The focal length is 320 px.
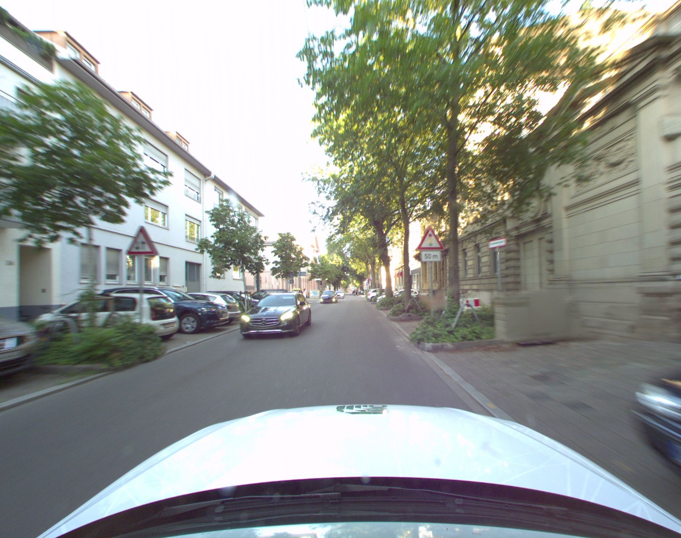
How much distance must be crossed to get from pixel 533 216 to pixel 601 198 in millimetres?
4335

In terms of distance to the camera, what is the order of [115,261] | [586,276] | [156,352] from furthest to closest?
[115,261], [586,276], [156,352]

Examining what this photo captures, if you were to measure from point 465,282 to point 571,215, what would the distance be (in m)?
11.7

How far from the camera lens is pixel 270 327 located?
1006cm

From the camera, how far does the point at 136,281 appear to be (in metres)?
17.8

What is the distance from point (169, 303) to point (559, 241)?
14.1m

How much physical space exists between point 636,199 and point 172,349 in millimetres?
13720

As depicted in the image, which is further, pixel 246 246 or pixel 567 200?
pixel 246 246

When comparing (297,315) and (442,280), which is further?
(442,280)

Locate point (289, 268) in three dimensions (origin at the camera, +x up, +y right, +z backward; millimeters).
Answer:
(-9, -4559, -29495)

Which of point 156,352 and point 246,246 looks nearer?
point 156,352

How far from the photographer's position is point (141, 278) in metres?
18.0

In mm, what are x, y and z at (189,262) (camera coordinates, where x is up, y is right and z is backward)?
(352, -10697, -23350)

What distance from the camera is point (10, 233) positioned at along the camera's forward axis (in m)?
11.5

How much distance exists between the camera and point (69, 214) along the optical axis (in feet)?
23.6

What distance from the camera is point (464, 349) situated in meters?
7.21

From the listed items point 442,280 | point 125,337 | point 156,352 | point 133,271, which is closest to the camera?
point 125,337

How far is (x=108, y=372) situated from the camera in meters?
6.48

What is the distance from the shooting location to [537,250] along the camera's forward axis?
14.1 m

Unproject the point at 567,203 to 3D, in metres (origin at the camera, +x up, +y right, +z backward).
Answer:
(2.40, 8.59, -11.57)

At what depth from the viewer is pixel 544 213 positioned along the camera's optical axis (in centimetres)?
1345

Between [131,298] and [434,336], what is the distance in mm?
8435

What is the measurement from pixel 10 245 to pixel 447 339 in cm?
1452
